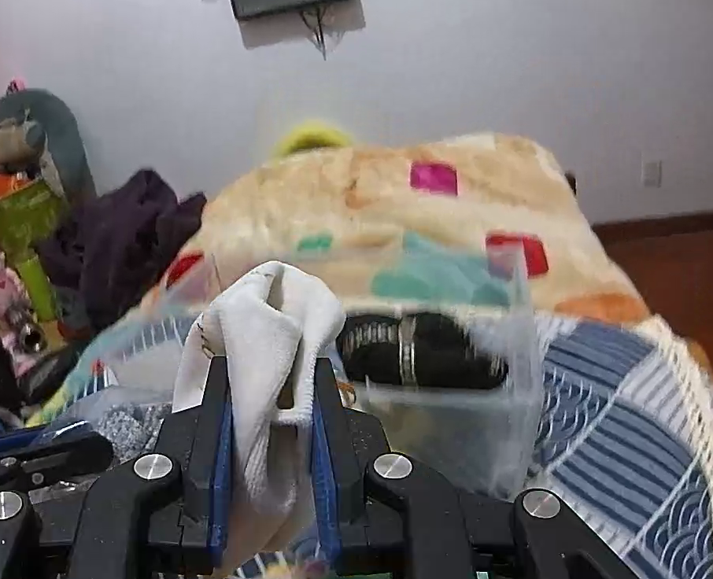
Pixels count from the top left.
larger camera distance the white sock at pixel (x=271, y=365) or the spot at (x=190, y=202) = The spot at (x=190, y=202).
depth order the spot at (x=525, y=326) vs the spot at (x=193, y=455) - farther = The spot at (x=525, y=326).
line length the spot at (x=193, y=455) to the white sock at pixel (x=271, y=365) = 3.3 centimeters.
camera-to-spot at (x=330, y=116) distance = 156.9 centimeters.
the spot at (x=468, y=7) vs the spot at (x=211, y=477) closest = The spot at (x=211, y=477).
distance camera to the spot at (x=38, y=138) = 145.6 centimeters.
